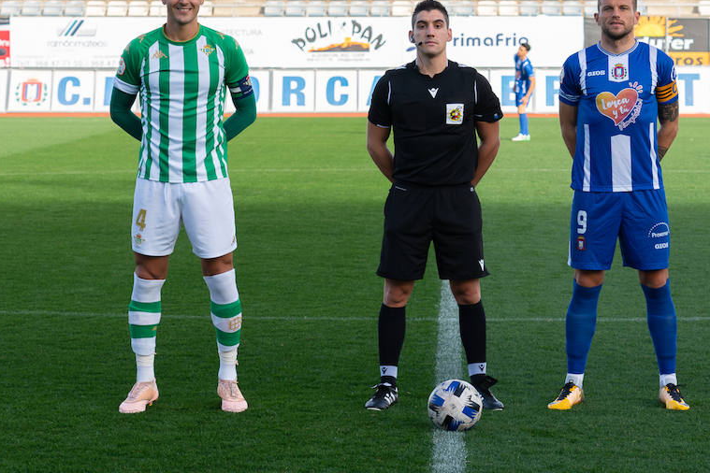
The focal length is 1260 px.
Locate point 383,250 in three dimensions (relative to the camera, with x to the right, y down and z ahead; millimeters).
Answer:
(127, 61, 5694)

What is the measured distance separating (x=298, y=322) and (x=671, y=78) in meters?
2.90

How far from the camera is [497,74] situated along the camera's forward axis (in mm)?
29649

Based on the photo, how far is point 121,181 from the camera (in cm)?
1527

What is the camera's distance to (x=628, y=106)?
18.0ft

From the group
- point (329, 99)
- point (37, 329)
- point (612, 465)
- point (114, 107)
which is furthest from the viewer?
point (329, 99)

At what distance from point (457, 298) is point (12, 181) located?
35.1 ft

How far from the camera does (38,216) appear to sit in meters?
12.2

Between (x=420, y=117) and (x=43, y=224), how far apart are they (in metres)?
6.87

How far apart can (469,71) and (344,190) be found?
8728 mm

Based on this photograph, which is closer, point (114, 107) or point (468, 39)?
point (114, 107)

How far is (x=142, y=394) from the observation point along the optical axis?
18.6 ft

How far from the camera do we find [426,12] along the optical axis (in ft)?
17.7

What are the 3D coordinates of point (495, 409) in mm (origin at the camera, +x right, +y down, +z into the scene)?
(626, 772, 5643)

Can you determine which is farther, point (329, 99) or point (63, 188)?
point (329, 99)

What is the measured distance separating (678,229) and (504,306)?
3.69 meters

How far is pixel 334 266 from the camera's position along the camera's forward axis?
372 inches

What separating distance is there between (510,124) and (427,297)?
1912 cm

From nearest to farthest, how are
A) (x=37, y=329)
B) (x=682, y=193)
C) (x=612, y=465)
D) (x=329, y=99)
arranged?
(x=612, y=465)
(x=37, y=329)
(x=682, y=193)
(x=329, y=99)

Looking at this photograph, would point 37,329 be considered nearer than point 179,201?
No

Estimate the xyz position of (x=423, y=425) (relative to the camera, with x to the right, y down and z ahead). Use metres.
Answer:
(0.29, 0.81, 5.42)

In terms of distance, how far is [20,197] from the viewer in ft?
45.3

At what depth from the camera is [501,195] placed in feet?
45.7
